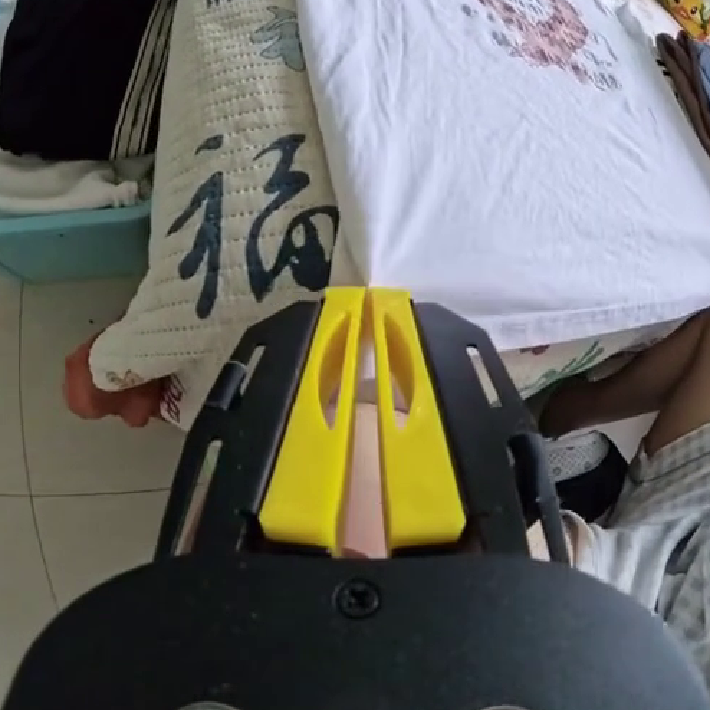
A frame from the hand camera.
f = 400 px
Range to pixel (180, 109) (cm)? Pixel (180, 109) sits about 23.3 centimeters away.
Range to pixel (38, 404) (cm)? Pixel (38, 404) sits about 56.9 centimeters away.
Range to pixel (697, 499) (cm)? Pixel (697, 499) sits about 38.5 centimeters away.
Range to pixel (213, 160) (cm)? Pixel (213, 160) sits about 21.4 centimeters away.
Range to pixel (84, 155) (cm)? Pixel (84, 155) sits about 42.6 centimeters away.
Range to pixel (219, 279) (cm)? Pixel (219, 279) sits about 20.4 centimeters away.
